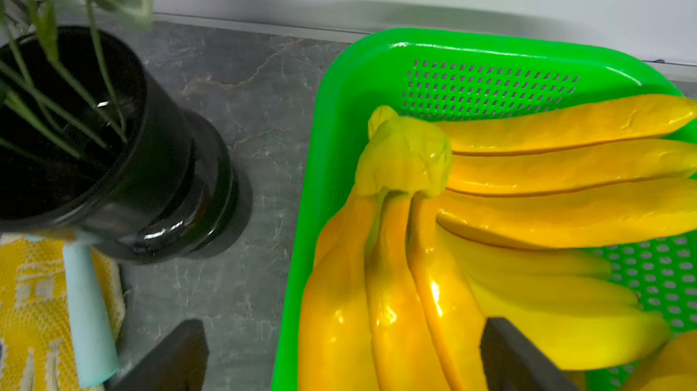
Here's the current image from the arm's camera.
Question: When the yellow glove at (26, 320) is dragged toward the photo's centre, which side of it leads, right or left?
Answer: right

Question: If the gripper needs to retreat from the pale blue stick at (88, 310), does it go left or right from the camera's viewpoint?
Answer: right

